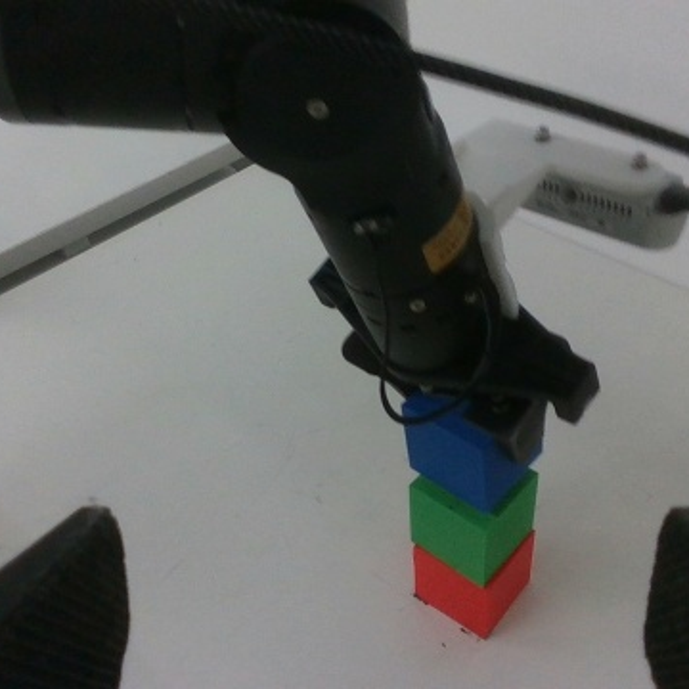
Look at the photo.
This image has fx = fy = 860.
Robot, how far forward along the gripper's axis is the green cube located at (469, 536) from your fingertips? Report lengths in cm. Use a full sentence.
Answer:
In the pointing direction, the distance still to close between the jaws and the green cube located at (469, 536) is 28.9 cm.
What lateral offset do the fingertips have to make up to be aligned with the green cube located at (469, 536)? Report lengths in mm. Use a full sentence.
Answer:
Laterally, the green cube located at (469, 536) lies away from the gripper tips by 62 mm right.
